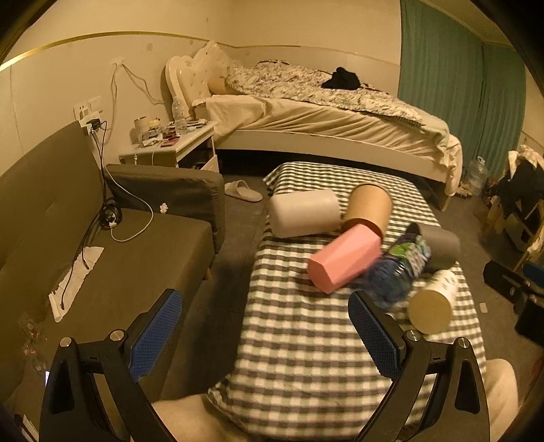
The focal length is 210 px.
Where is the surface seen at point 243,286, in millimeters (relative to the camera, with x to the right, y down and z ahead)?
(-86, 223, 852)

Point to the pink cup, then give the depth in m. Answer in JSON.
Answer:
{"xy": [344, 264], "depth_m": 0.242}

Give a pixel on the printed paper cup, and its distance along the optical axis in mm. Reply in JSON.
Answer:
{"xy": [433, 303], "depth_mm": 185}

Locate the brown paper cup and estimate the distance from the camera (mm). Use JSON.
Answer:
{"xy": [368, 207], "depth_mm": 284}

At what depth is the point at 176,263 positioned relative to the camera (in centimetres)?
56.1

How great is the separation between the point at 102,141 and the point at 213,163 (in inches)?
27.99

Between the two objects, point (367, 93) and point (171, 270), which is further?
point (367, 93)

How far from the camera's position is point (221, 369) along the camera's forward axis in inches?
23.39

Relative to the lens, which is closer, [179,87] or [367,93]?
[179,87]

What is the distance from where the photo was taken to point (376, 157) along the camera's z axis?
3.732ft

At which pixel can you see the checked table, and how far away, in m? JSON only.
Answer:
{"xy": [305, 347], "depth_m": 0.212}

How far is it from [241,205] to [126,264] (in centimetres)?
81.9

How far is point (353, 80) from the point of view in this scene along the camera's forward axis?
139.2 centimetres

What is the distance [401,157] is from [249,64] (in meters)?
2.200

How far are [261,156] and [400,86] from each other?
7.200 ft

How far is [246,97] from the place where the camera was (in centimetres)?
116.6

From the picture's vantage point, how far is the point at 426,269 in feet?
0.854

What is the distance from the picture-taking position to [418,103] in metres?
1.836

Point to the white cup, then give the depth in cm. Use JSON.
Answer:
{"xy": [304, 213], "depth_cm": 30.0}

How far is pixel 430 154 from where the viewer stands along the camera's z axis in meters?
1.012

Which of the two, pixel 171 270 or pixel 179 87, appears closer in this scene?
pixel 171 270

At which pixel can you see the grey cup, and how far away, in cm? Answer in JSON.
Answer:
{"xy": [440, 248], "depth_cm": 24.1}

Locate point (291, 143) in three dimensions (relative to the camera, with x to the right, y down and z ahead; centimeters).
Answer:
(16.7, -55.4, 121.1)
